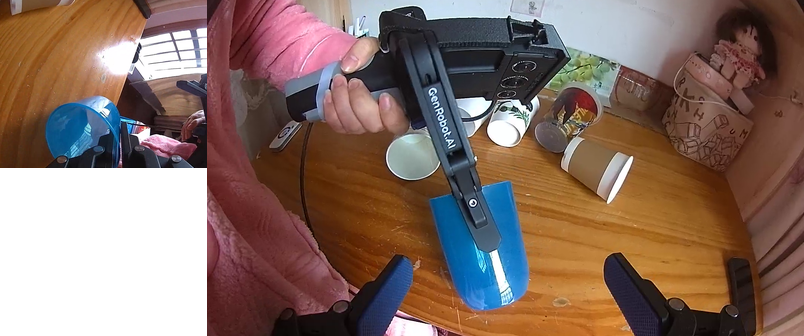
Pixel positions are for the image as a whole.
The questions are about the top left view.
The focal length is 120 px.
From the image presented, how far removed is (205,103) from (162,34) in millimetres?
757

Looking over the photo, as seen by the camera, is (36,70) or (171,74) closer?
(36,70)

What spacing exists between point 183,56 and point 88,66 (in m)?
0.928

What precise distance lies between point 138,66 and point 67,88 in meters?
1.000

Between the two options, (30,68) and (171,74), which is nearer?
(30,68)

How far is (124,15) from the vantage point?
0.270 meters

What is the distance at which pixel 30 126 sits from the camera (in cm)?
12.7

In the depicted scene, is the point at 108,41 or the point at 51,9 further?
the point at 108,41

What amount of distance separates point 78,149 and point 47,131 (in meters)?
0.046

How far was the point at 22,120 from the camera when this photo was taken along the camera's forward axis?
12.0 centimetres

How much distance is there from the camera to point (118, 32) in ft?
0.831

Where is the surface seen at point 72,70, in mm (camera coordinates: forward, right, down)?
(176, -48, -21)

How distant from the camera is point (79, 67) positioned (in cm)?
18.4

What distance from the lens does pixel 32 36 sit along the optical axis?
5.14 inches

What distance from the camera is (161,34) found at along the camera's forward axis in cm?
72.4

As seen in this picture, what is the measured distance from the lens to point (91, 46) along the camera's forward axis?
7.92 inches

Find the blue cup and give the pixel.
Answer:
[79, 128]

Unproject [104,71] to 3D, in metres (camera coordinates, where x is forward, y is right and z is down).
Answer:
(0.221, 0.001, -0.024)
